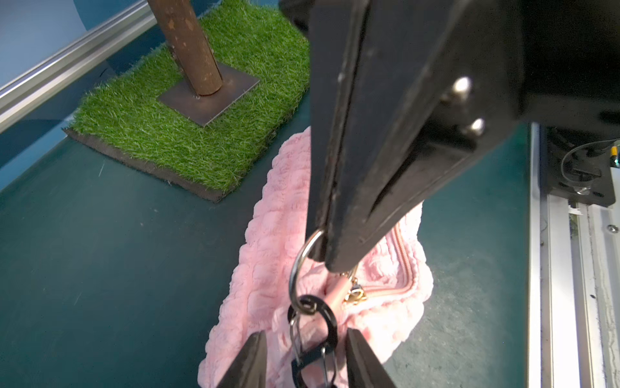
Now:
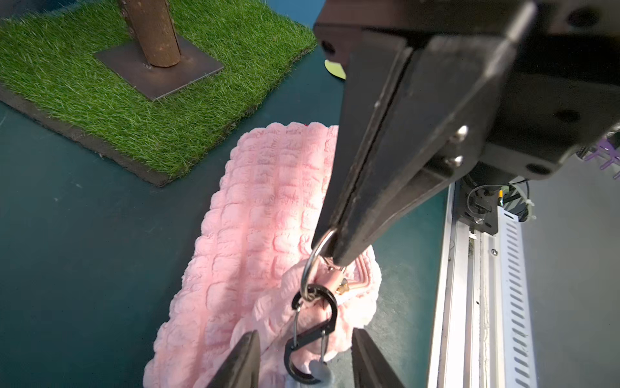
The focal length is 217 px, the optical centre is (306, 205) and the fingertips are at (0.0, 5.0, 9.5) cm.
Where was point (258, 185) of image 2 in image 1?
[295, 190]
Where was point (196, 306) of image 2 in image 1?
[239, 312]
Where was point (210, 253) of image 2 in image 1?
[250, 261]
